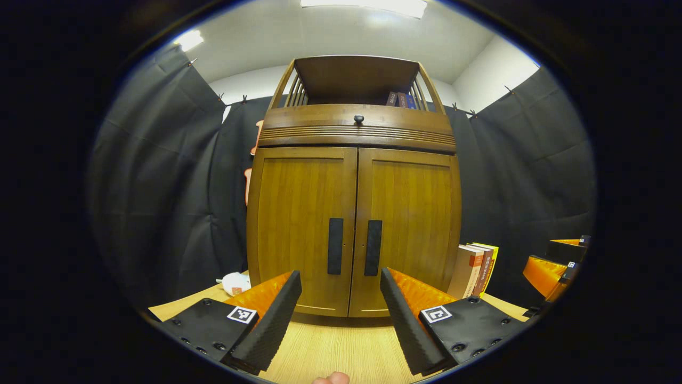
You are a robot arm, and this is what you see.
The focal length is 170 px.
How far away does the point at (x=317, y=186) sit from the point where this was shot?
410mm
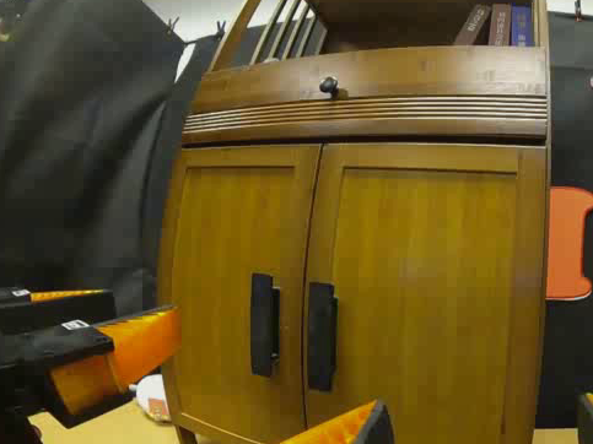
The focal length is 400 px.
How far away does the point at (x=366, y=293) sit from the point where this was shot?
464mm
